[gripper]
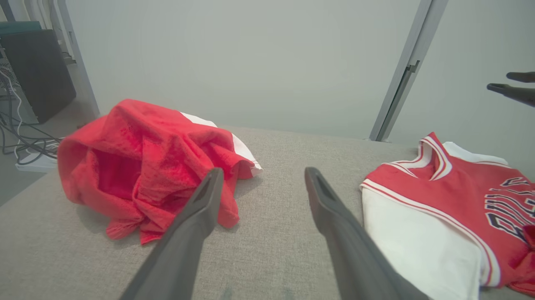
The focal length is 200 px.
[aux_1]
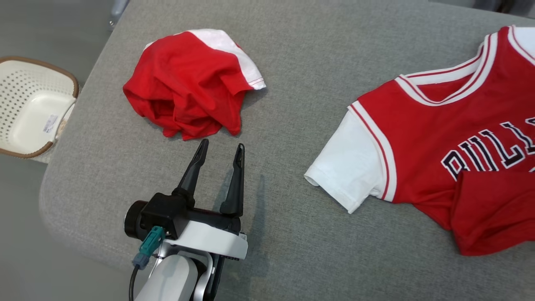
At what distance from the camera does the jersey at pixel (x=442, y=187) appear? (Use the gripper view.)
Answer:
Looks like 24.9cm.
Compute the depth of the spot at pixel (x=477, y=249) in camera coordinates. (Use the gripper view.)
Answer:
Around 16.9cm.
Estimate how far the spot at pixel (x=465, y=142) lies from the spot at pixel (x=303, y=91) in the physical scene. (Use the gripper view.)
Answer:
They're about 59.9cm apart.
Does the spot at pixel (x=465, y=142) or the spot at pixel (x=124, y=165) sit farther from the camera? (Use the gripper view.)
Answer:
I'd go with the spot at pixel (x=465, y=142).
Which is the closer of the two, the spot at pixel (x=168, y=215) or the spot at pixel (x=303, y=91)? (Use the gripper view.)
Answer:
I'd say the spot at pixel (x=168, y=215).
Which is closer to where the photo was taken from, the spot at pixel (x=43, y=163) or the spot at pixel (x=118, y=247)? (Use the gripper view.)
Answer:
Pretty sure it's the spot at pixel (x=118, y=247).
